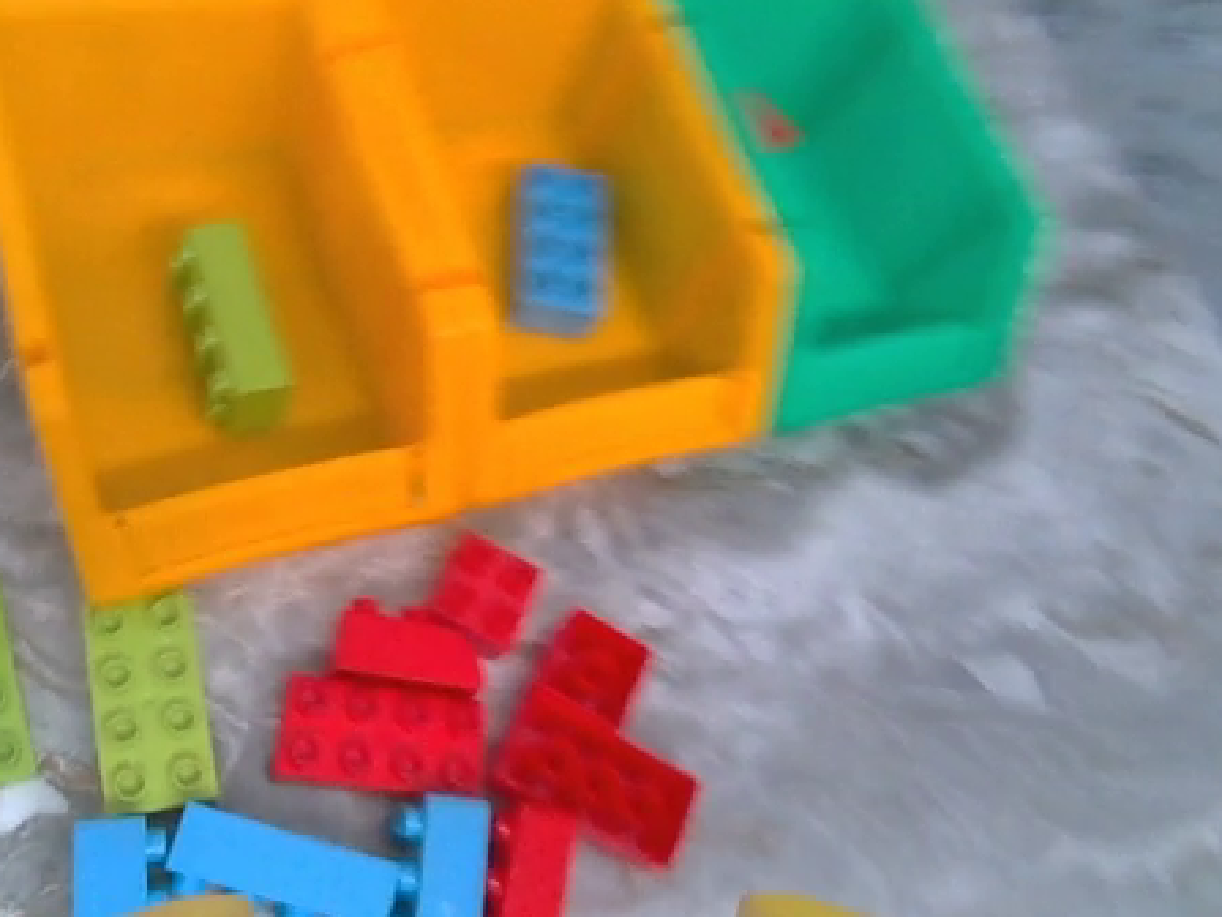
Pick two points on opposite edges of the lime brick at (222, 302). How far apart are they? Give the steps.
Actual span: about 7.0 cm
Edge pixels: (199, 224), (260, 428)
Span in pixels = sqrt((260 - 199)^2 + (428 - 224)^2) = 213 px
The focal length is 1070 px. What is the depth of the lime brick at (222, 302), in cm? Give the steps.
Depth = focal length * actual span / span in pixels = 1070 * 7.0 / 213 = 35.2 cm
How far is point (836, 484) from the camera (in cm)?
43.4
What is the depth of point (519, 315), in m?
0.402
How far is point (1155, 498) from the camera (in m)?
0.482
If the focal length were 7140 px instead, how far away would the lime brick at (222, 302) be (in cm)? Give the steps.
Depth = focal length * actual span / span in pixels = 7140 * 7.0 / 213 = 234.6 cm
